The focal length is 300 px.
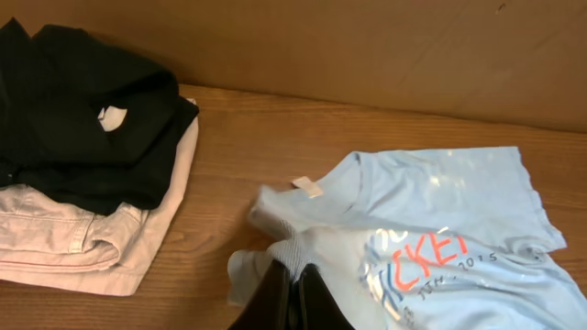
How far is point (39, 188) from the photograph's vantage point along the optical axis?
30.0 cm

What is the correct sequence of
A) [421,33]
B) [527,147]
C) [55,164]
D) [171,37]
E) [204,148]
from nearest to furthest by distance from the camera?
[55,164]
[421,33]
[171,37]
[204,148]
[527,147]

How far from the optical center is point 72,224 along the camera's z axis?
32.0cm

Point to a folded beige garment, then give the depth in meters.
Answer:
[54, 239], 0.309 meters

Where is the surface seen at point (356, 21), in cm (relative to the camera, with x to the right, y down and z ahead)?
(7.7, -18.1, 37.1)

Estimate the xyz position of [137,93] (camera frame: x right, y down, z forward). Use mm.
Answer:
(-184, -85, 346)

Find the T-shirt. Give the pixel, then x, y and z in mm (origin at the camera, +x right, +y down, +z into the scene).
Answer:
[413, 239], at (172, 108, 432)

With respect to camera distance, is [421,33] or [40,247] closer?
[40,247]

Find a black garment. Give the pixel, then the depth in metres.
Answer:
(83, 128), 0.296 metres

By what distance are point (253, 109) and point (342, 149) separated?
0.17 meters

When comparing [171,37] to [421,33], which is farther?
[171,37]

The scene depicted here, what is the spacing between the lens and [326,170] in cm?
48.7

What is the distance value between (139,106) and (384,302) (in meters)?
0.39

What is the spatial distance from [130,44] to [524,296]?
67.7 cm

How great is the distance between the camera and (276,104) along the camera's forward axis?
527mm

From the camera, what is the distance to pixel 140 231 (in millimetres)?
348

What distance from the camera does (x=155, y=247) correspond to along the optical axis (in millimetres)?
368

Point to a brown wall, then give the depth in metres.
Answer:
(367, 46), 0.411 metres

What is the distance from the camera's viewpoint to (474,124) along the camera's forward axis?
57.7 cm

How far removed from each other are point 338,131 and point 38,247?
1.408 feet

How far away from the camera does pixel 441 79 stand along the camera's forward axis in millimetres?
470
